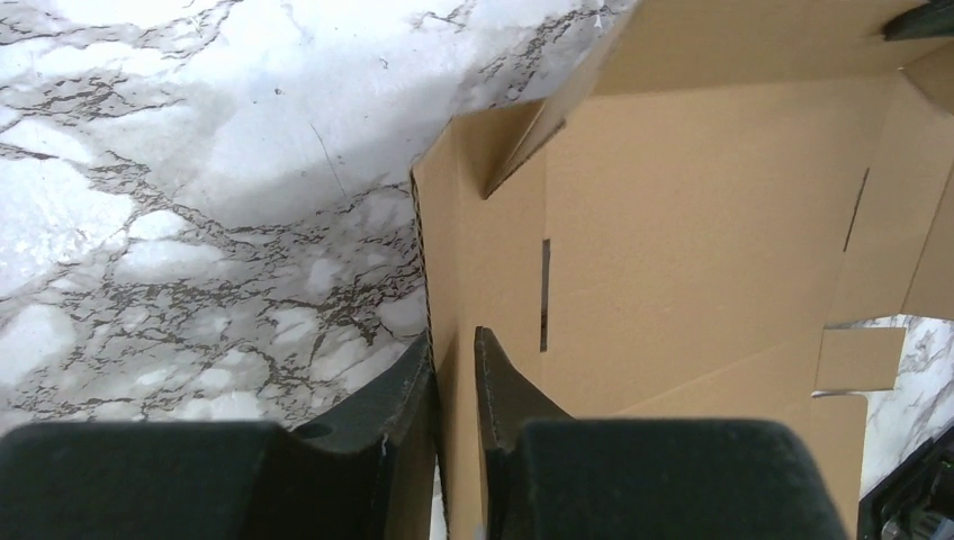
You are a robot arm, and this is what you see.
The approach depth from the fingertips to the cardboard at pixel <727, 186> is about 0.132 m.
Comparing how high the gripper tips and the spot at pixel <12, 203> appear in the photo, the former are lower.
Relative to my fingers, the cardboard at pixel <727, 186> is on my right.
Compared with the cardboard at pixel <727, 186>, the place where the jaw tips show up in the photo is lower.
